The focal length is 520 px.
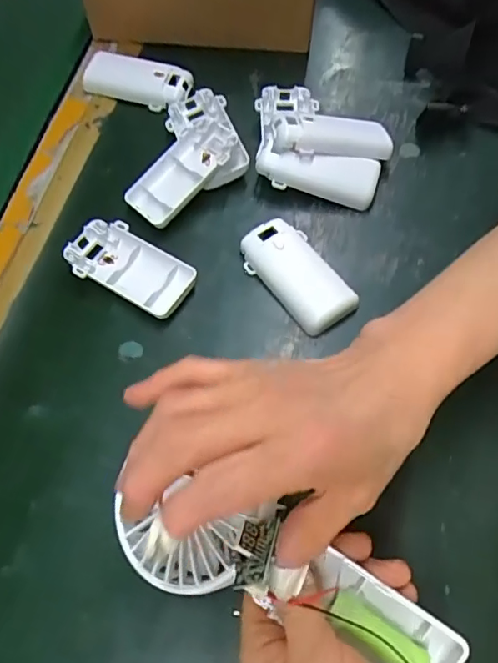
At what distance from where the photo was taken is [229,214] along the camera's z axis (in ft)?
1.376

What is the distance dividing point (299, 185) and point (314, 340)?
0.127 metres

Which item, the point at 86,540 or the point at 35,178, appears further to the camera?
the point at 35,178

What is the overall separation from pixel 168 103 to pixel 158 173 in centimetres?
8.8

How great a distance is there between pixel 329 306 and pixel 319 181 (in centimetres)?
10.8

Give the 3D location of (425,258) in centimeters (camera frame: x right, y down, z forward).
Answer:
(13.1, -5.4, 39.0)

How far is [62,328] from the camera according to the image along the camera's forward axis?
36.6 centimetres

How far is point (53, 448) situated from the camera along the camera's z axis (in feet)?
1.068

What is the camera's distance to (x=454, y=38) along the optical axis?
449 mm

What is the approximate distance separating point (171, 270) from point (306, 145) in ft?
0.456

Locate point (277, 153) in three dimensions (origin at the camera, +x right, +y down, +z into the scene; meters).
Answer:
(0.022, -0.136, 0.403)

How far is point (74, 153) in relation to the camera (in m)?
0.443

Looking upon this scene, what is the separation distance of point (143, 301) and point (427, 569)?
0.795 feet

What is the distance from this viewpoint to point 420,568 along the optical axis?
0.958ft

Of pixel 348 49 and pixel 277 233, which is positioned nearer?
pixel 277 233

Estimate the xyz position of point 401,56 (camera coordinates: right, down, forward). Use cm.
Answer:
(13.8, -24.9, 47.9)

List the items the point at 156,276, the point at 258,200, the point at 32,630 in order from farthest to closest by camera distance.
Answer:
1. the point at 258,200
2. the point at 156,276
3. the point at 32,630

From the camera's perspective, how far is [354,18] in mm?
529

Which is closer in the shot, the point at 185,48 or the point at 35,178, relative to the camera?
the point at 35,178

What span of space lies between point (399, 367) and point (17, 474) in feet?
0.787

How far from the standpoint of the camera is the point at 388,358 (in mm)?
224

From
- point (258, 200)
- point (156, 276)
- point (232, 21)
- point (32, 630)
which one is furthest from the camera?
point (232, 21)

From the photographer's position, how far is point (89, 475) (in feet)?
1.038
